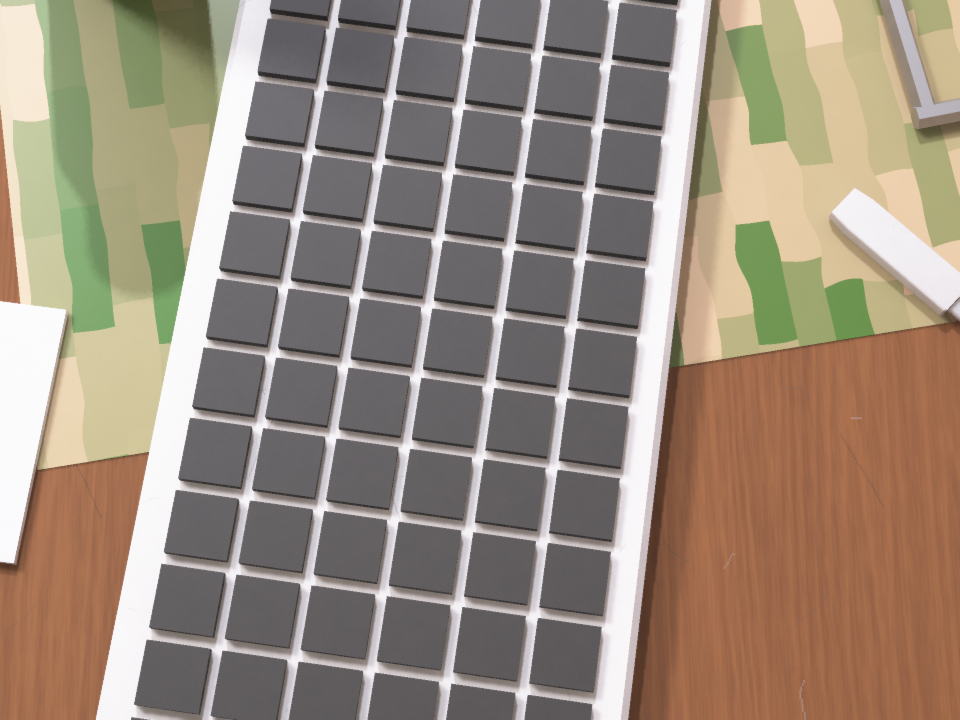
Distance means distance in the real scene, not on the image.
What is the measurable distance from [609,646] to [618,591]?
0.014 m

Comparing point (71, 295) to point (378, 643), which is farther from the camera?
point (71, 295)

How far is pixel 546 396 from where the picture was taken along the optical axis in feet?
1.447

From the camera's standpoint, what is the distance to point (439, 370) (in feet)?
1.457

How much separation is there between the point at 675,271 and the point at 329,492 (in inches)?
4.28

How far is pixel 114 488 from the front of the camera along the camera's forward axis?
451mm

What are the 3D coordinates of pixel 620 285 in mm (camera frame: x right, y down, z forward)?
(37, -20, 450)

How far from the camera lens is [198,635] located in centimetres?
42.6

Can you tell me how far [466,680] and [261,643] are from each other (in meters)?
0.051

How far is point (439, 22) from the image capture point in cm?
47.0

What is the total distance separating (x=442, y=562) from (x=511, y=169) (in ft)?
0.352

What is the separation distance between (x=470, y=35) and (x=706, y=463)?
13.4cm

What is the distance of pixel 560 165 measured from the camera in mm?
459

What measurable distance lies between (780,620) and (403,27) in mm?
190

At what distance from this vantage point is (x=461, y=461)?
0.436 meters

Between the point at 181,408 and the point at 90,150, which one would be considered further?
the point at 90,150

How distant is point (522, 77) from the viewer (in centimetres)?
46.6

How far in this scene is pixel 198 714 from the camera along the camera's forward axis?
1.378 ft

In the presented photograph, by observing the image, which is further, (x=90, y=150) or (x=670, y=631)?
(x=90, y=150)

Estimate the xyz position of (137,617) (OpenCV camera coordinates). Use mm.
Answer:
(-85, 64, 427)

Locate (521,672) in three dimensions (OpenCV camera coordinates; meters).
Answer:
(0.010, 0.077, 0.424)
